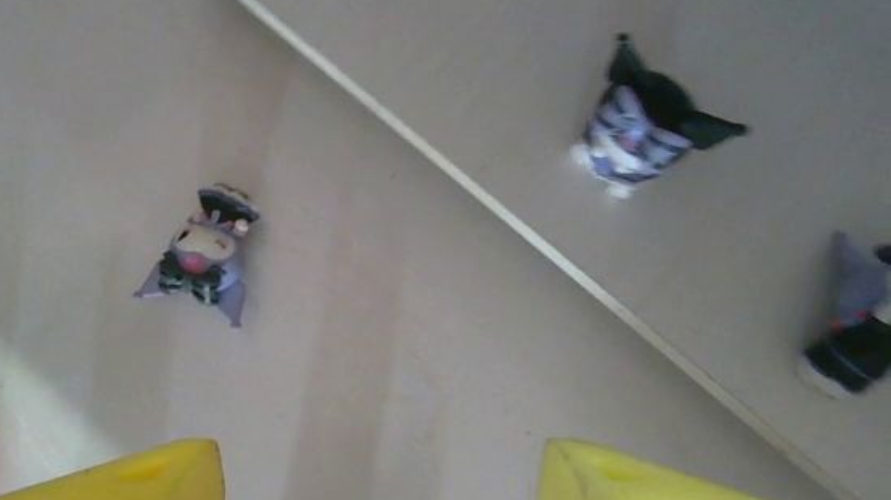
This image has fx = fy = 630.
Input: Looking at this photo's reflection in a mirror, which side of the picture is the purple figurine at (849, 357) on, left or right?
Output: left
Input: Seen from the wrist camera, if a straight sideways move brings the gripper against the purple figurine at (849, 357), which side of the purple figurine at (849, 357), right or left, stays untouched?
Output: right
